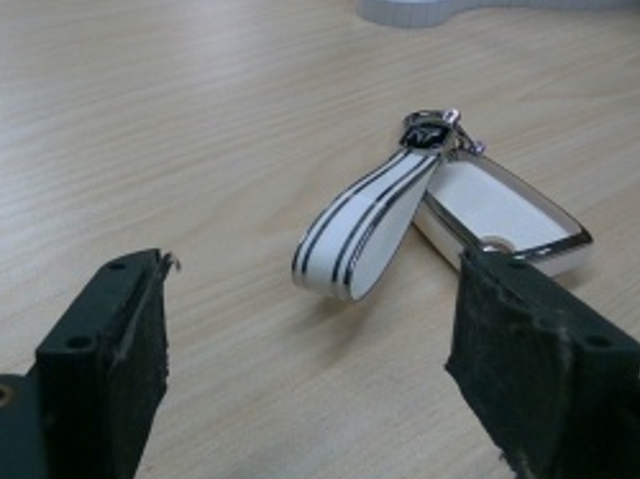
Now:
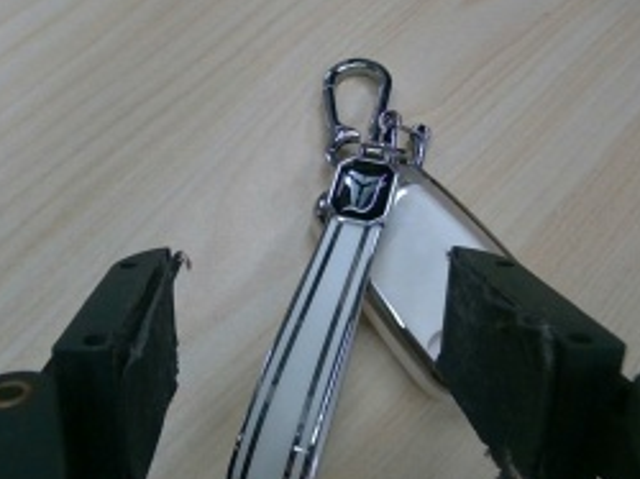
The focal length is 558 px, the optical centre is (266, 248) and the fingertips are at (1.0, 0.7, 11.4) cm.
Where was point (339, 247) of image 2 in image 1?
[403, 161]
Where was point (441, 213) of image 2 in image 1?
[494, 181]
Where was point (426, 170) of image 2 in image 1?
[483, 156]
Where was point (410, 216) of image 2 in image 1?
[466, 174]
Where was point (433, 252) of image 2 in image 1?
[483, 194]
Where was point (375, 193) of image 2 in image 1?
[435, 136]
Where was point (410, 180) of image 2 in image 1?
[467, 156]
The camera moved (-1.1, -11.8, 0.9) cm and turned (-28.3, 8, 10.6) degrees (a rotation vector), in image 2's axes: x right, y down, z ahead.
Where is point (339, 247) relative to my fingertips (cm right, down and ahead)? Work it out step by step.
In image 1: (403, 161)
Lens distortion: small
Corrected for the turn = (403, 161) rotated by (28.3, -8, -10.6) degrees = (293, -191)
Parallax in y = -191 - 247 = -438 px
Pixels from centre = -191 - 248 = -439 px
Depth = (focal length * move down - pixels from centre * move ahead) / parallax = (558 * (-11.8) - (-439) * 0.9) / (-438) = (-6584.4 - (-395.1)) / (-438) = -6189.3 / (-438) = 14.1 cm
Right of the camera = (x - centre x) * depth / focal length = (339 - 266) * 14.1 / 558 = 1.8 cm
Down from the camera = (y - centre y) * depth / focal length = (247 - 248) * 14.1 / 558 = 0.0 cm
Offset = (right, down, depth) - fingertips = (1.8, 0.0, 14.1) - (1.0, 0.7, 11.4) = (0.8, -0.7, 2.7) cm
Is that point where the fingertips would close? no
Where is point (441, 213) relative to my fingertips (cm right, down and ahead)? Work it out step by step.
In image 1: (494, 181)
Lens distortion: small
Corrected for the turn = (494, 181) rotated by (28.3, -8, -10.6) degrees = (400, -177)
Parallax in y = -177 - 213 = -390 px
Pixels from centre = -177 - 248 = -425 px
Depth = (focal length * move down - pixels from centre * move ahead) / parallax = (558 * (-11.8) - (-425) * 0.9) / (-390) = (-6584.4 - (-382.5)) / (-390) = -6201.9 / (-390) = 15.9 cm
Right of the camera = (x - centre x) * depth / focal length = (441 - 266) * 15.9 / 558 = 5.0 cm
Down from the camera = (y - centre y) * depth / focal length = (213 - 248) * 15.9 / 558 = -1.0 cm
Offset = (right, down, depth) - fingertips = (5.0, -1.0, 15.9) - (1.0, 0.7, 11.4) = (4.0, -1.7, 4.5) cm
Is that point where the fingertips would close? no
